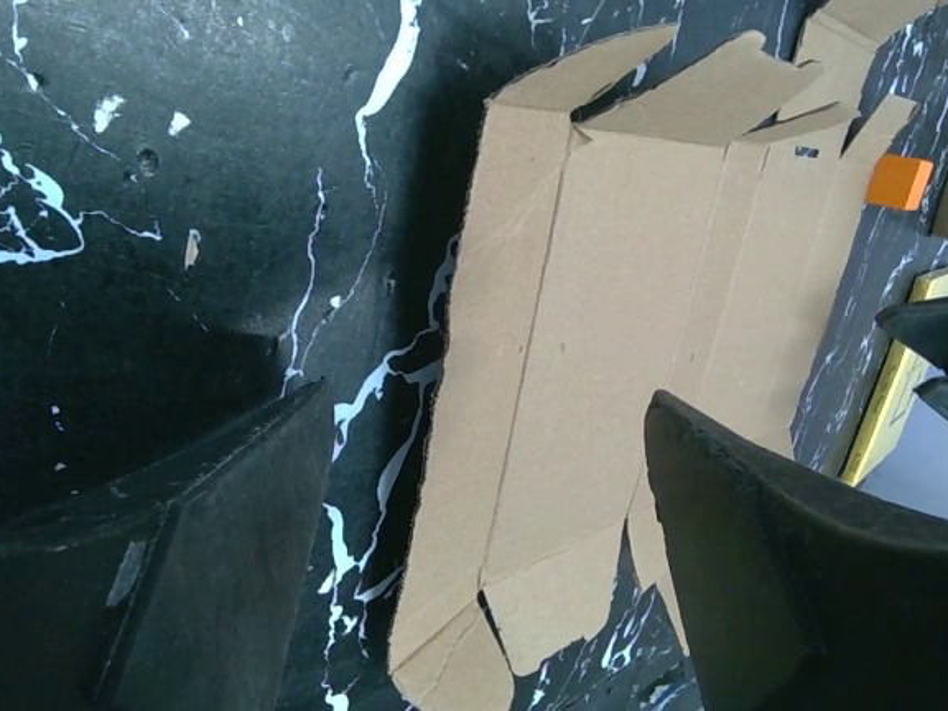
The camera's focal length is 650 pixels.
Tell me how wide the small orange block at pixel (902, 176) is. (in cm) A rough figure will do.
Approx. 3 cm.
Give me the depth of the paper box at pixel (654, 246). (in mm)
Approx. 243 mm.
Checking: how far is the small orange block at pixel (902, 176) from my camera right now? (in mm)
Approx. 367 mm.
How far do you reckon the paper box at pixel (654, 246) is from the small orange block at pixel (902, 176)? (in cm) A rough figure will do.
Approx. 22 cm.
